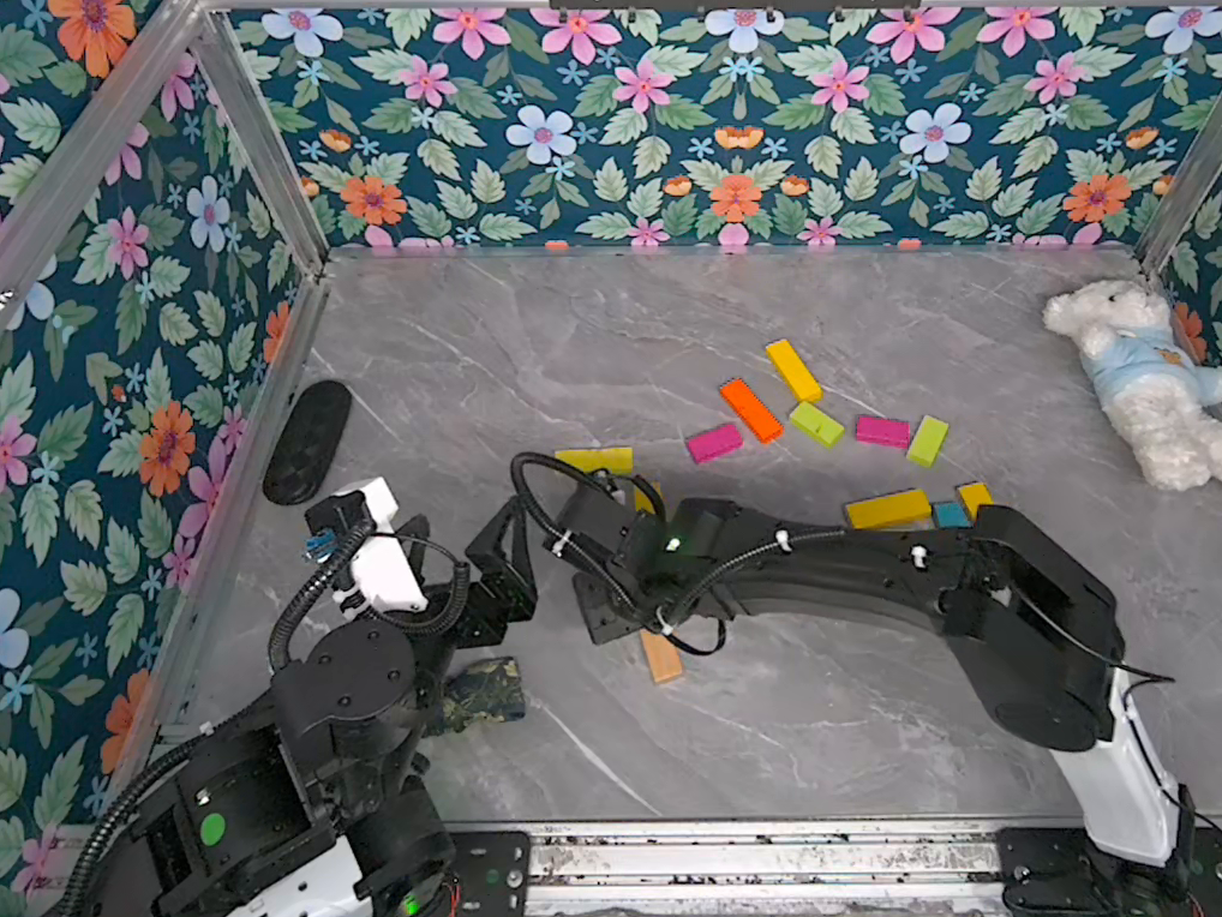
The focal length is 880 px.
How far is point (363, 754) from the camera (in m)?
0.491
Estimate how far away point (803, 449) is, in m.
1.025
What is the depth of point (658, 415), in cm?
105.9
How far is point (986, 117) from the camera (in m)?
1.107
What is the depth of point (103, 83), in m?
0.833
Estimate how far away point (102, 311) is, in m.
0.851
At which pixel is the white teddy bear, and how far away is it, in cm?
(1134, 353), 99.2 cm
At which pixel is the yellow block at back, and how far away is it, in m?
(790, 365), 1.095 m
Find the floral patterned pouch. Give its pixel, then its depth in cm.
(499, 690), 83.4 cm
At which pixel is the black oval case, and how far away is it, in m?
(311, 435), 1.008 m
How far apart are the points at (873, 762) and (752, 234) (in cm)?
69.3
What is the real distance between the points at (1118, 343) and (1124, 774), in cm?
54.3
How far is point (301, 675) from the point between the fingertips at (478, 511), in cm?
21.6
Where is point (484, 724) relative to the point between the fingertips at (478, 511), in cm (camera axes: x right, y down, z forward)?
-3.1, 23.2, 15.3
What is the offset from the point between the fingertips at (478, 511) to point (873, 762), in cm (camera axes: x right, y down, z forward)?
33.2, 25.8, 13.3
